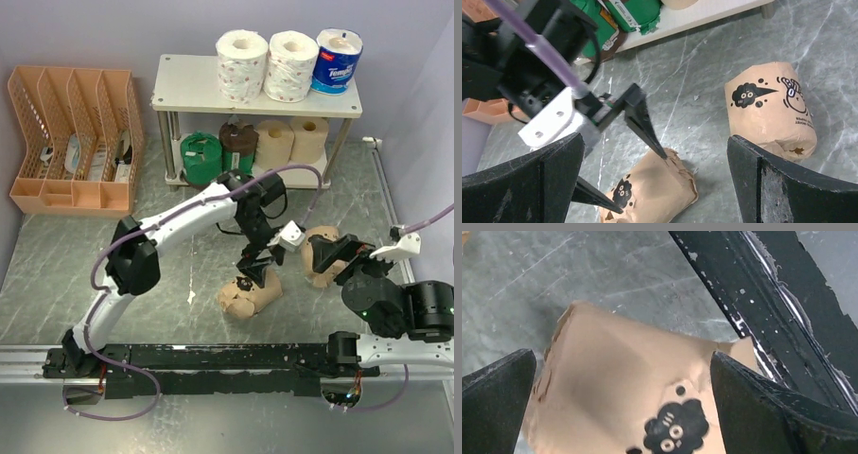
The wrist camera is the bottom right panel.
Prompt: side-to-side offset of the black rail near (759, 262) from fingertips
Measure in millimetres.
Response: 122 mm to the right

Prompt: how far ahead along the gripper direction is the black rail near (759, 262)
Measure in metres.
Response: 0.175 m

